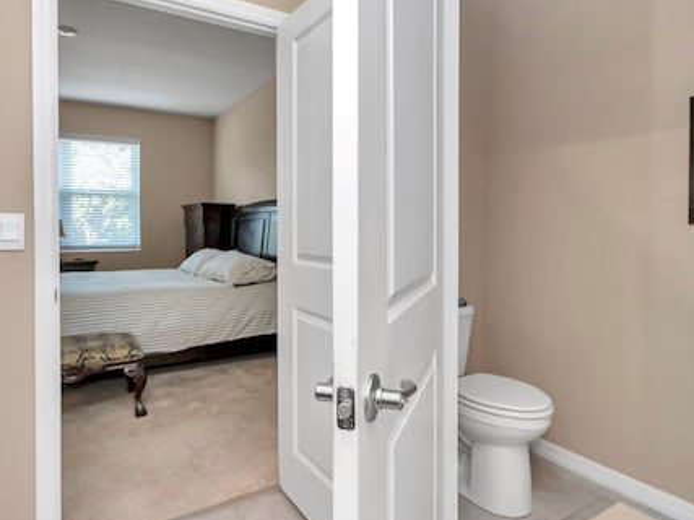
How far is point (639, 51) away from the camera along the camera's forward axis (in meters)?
1.86

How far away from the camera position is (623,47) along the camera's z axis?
1.91 metres

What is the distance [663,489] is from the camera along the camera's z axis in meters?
1.91

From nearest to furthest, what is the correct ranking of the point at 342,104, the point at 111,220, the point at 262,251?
1. the point at 342,104
2. the point at 262,251
3. the point at 111,220

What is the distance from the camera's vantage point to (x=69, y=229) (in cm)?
574

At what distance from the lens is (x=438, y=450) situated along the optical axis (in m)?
1.33

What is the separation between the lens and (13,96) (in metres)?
1.54

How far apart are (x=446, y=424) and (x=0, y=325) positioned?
141cm

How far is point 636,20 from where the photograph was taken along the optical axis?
1.86 meters

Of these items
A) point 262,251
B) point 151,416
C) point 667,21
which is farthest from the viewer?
point 262,251

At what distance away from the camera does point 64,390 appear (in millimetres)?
3453

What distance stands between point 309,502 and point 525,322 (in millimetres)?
1287

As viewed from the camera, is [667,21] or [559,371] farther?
[559,371]

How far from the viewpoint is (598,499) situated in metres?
2.02

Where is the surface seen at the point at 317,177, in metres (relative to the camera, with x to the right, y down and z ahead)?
(-0.10, -0.29, 1.67)

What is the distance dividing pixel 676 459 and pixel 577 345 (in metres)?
0.54

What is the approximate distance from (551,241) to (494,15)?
47.5 inches

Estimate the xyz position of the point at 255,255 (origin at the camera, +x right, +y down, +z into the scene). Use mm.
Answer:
(-903, -54, 4877)

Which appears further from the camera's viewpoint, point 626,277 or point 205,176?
point 205,176

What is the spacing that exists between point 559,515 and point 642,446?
0.44 metres

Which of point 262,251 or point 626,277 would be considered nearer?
point 626,277

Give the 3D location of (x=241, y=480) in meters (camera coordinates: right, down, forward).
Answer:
(-0.46, 0.96, 2.22)

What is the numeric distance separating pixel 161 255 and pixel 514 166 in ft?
16.7
